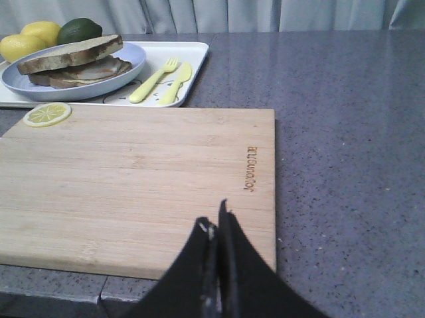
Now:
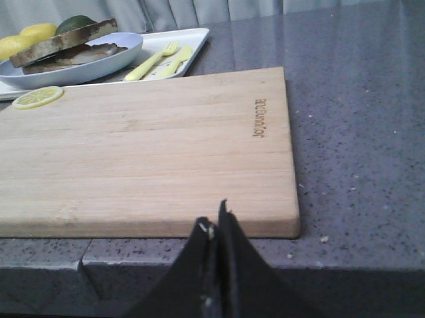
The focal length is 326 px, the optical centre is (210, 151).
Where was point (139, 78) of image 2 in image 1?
[142, 99]
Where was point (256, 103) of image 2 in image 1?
[248, 151]
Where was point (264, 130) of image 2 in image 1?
[254, 183]
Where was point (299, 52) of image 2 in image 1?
[289, 86]
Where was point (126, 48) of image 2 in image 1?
[130, 64]
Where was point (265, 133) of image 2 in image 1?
[254, 187]
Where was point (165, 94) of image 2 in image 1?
[167, 127]
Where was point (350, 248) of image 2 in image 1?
[312, 303]
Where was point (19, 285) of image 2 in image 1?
[46, 309]
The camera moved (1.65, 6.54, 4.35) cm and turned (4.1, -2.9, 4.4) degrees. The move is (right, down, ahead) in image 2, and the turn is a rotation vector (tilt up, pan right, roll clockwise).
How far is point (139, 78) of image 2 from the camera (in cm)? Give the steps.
Same point in image 1: (142, 99)
Lens distortion: small
Corrected for the turn = (142, 99) rotated by (-4.1, 2.9, -4.4) degrees = (157, 128)
Shift in y = 128 - 78 = 50 px
Pixels from centre = 128 - 151 = -23 px
Depth = (focal length × move down - pixels from centre × move ahead) / shift = (326 × 6.54 - (-23) × 4.35) / 50 = (2132.04 - (-100.05)) / 50 = 2232.09 / 50 = 44.6 cm
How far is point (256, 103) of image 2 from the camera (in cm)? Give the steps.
Same point in image 1: (248, 151)
Lens distortion: small
Corrected for the turn = (248, 151) rotated by (-4.1, 2.9, -4.4) degrees = (266, 171)
Shift in y = 171 - 103 = 68 px
Pixels from centre = 171 - 151 = 20 px
Depth = (focal length × move down - pixels from centre × move ahead) / shift = (326 × 6.54 - 20 × 4.35) / 68 = (2132.04 - 87) / 68 = 2045.04 / 68 = 30.1 cm
